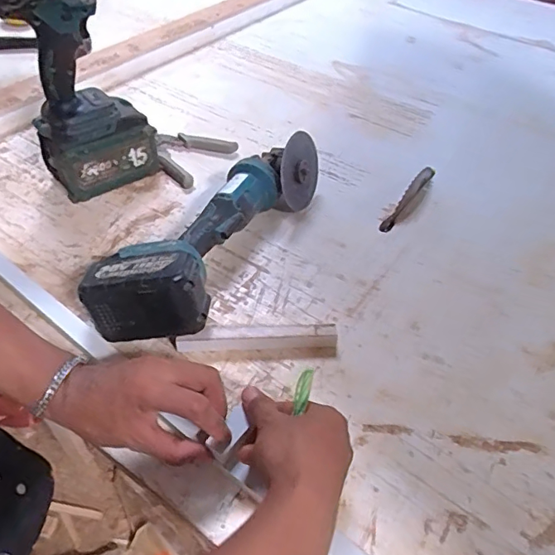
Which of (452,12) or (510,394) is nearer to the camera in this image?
(510,394)

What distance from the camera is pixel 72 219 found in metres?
0.640

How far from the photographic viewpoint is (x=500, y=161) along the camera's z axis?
0.800 m

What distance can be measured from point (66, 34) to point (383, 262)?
0.453 m

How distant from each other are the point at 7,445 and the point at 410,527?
45.7 cm

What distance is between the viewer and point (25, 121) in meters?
0.807

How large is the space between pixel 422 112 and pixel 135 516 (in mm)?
1092

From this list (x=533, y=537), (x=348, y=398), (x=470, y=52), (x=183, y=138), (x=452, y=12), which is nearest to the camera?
(x=533, y=537)

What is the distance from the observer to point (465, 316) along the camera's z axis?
1.819 ft

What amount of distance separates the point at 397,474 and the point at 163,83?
2.658 feet

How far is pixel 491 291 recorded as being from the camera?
58.4 centimetres

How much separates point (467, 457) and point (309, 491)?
209 mm

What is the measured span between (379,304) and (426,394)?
118 mm

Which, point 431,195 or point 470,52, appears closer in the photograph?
point 431,195

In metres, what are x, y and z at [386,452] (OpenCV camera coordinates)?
(0.097, 0.156, 0.433)

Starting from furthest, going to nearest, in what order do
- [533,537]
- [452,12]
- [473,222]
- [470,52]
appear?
1. [452,12]
2. [470,52]
3. [473,222]
4. [533,537]

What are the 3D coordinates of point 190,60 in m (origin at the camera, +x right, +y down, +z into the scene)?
(-0.181, -0.449, 1.010)

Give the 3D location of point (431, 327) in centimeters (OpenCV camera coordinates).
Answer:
(17.0, 5.5, 53.7)

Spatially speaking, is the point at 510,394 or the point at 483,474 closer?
the point at 483,474

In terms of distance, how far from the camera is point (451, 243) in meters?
0.653

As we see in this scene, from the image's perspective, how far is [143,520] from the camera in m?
1.151

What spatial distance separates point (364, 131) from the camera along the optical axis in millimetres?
860

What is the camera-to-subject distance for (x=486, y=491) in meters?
0.411
